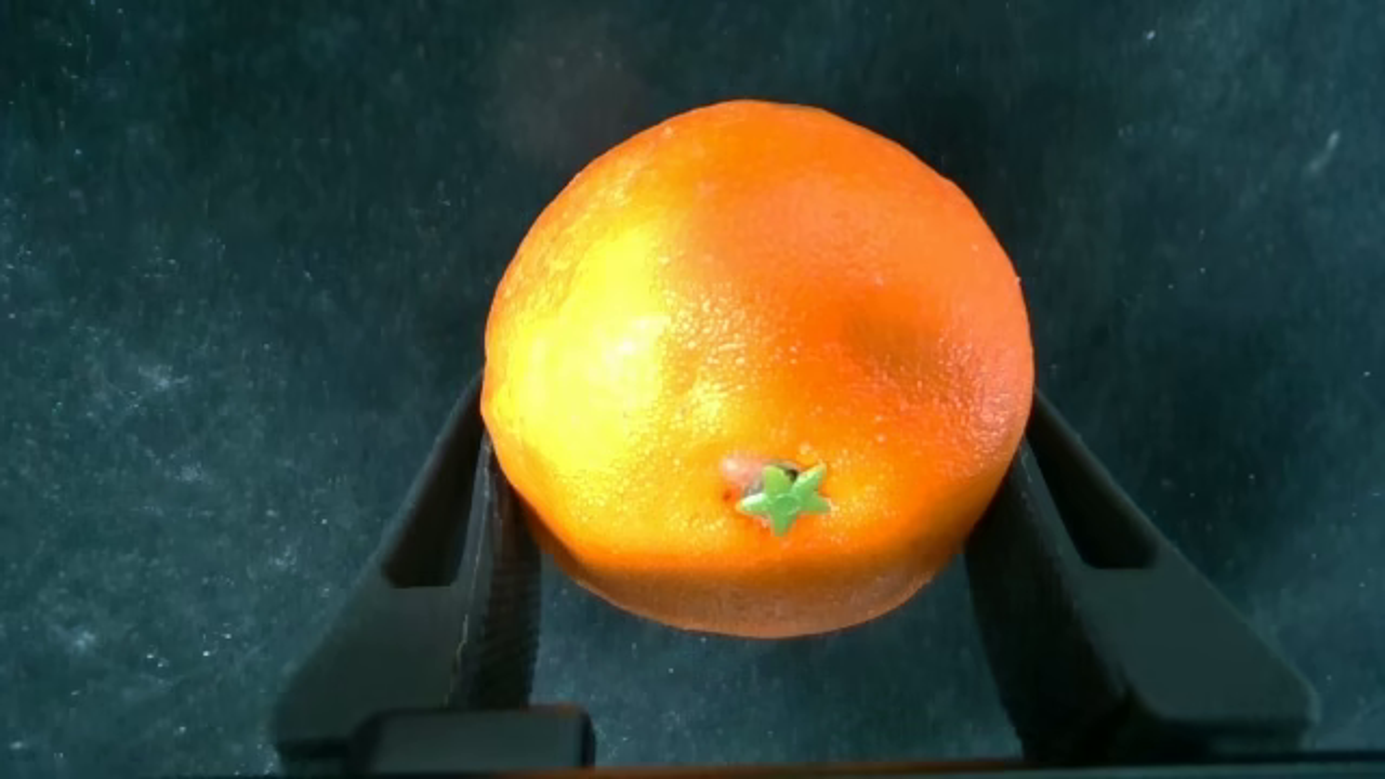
Edge to edge, the fruit spans 6 cm.
The distance between the camera and the fruit comes out to 7 cm.
